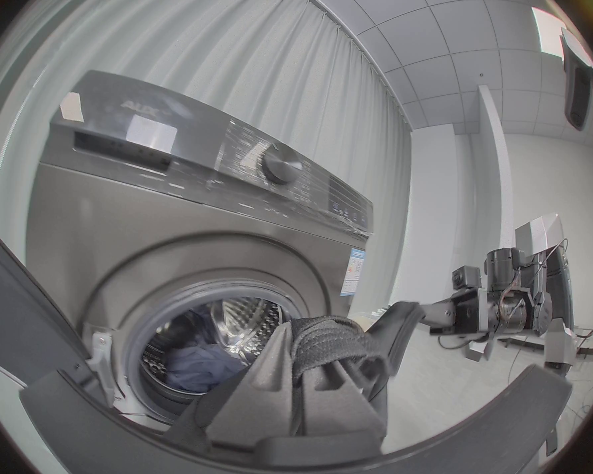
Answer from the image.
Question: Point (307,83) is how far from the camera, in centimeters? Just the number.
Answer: 89.4

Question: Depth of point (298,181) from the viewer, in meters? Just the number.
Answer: 0.250

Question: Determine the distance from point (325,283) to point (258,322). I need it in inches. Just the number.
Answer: 15.9

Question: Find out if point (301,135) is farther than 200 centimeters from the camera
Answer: No.

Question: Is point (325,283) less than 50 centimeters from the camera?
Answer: Yes.

